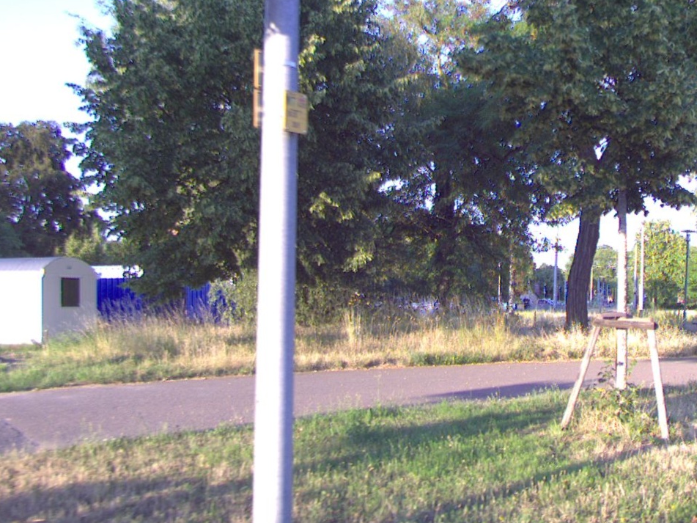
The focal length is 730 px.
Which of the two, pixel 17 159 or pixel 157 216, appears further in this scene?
pixel 17 159

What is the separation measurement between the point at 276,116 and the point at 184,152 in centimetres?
1018

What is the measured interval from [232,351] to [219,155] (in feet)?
12.1

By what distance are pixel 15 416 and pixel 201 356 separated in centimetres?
520

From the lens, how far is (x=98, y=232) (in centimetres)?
1492

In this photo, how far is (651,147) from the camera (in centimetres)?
699

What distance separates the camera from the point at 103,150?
14013 millimetres

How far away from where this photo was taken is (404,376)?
12.1 metres

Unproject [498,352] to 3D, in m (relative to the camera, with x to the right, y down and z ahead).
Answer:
(3.15, 1.83, 14.96)

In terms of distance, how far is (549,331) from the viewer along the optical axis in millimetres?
20100

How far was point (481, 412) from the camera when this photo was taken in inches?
326

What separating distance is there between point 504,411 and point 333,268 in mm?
7573

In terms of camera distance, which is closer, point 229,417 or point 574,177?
point 574,177

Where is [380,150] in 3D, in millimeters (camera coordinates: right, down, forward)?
(749, -2364, 16365)

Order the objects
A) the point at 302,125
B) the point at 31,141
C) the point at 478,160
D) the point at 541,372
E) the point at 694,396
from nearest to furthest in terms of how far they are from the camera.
1. the point at 302,125
2. the point at 694,396
3. the point at 541,372
4. the point at 478,160
5. the point at 31,141

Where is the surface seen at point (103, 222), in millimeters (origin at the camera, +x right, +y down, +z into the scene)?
(-4690, -700, 15020)

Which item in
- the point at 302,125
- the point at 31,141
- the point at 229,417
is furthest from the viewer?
the point at 31,141

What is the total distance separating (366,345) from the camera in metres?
15.7

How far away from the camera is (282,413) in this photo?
887cm

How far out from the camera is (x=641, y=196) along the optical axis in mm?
7550

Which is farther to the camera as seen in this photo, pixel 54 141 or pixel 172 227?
pixel 172 227

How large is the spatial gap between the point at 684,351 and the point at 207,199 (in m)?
11.6

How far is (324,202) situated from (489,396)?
180 inches
